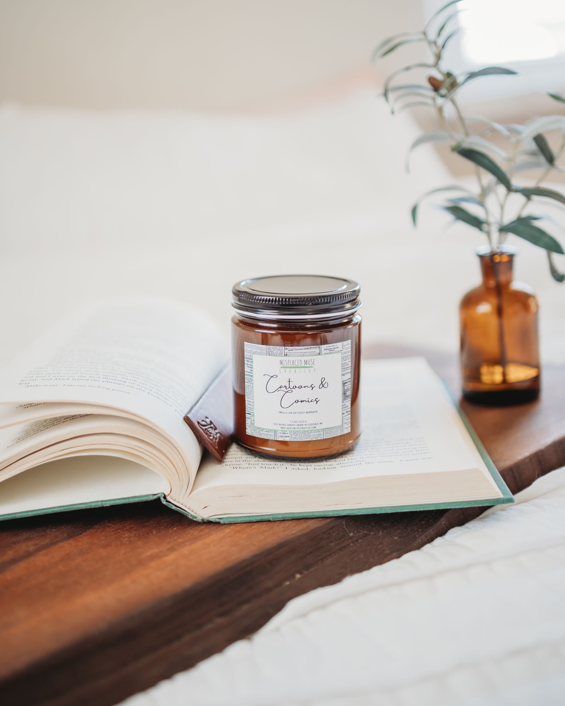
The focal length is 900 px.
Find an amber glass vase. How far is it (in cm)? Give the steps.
Location: (499, 335)
Edge pixels: (498, 250), (501, 404)
Apparent size = √((501 - 498)² + (404 - 250)²) = 154 px
Actual size ≈ 10.6 cm
Depth = focal length · actual size / apparent size = 900 · 10.6 / 154 = 61.9 cm
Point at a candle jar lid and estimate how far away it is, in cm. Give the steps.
Location: (296, 297)
Edge pixels: (233, 297), (359, 294)
Apparent size = √((359 - 233)² + (297 - 294)²) = 126 px
Actual size ≈ 7.0 cm
Depth = focal length · actual size / apparent size = 900 · 7.0 / 126 = 50.0 cm
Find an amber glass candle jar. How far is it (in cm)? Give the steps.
Location: (296, 365)
Edge pixels: (295, 275), (298, 457)
Apparent size = √((298 - 295)² + (457 - 275)²) = 182 px
Actual size ≈ 10.2 cm
Depth = focal length · actual size / apparent size = 900 · 10.2 / 182 = 50.4 cm
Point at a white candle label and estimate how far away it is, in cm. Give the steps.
Location: (298, 392)
Edge pixels: (246, 397), (350, 386)
Apparent size = √((350 - 246)² + (397 - 386)²) = 105 px
Actual size ≈ 5.9 cm
Depth = focal length · actual size / apparent size = 900 · 5.9 / 105 = 50.6 cm
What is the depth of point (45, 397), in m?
0.473
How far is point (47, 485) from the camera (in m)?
0.500
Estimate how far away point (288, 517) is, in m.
0.481
